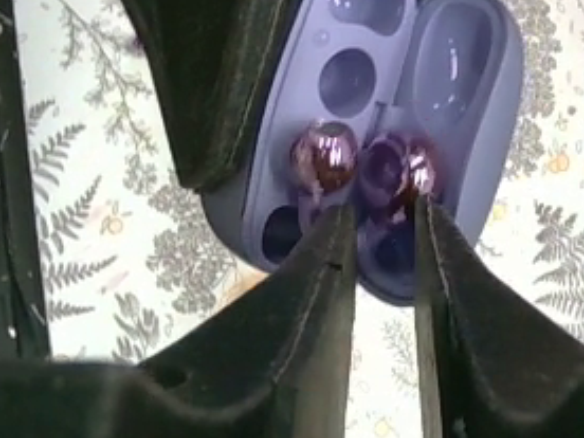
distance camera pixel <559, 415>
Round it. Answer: 0.04 metres
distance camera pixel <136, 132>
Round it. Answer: 0.46 metres
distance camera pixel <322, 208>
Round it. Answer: 0.16 metres
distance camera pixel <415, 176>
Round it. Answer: 0.15 metres
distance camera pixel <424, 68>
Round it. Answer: 0.16 metres
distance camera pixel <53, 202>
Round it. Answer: 0.45 metres
